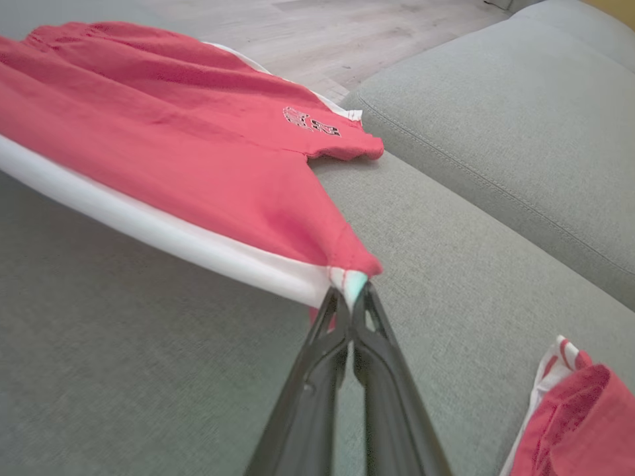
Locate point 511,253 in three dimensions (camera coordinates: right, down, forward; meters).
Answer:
(0.183, 0.014, 0.291)

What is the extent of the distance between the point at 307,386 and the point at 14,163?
168mm

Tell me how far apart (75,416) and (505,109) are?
0.623m

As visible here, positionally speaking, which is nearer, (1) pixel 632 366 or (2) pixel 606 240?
(1) pixel 632 366

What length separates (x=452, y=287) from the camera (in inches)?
9.45

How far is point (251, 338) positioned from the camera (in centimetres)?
18.7

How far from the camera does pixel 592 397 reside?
0.499 ft

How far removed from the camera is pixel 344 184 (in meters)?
0.292

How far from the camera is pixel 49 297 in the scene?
18.6 centimetres

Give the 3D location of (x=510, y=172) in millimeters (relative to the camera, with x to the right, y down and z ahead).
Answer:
(266, -91, 434)

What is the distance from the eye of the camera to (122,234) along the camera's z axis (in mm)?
216

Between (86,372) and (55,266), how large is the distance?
0.231ft

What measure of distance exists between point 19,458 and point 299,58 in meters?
1.397

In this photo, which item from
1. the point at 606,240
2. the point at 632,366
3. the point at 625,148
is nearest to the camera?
the point at 632,366

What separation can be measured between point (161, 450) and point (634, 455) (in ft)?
0.780

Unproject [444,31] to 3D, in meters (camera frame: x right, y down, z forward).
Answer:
(0.747, -1.213, 1.924)

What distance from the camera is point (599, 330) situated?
252 mm

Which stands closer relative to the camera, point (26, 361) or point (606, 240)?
point (26, 361)

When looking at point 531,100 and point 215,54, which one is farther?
point 531,100

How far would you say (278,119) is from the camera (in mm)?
319

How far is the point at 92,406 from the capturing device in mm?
158

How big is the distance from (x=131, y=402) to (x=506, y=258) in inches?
11.76

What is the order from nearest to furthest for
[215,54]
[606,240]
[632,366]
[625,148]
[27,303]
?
[27,303]
[632,366]
[215,54]
[606,240]
[625,148]
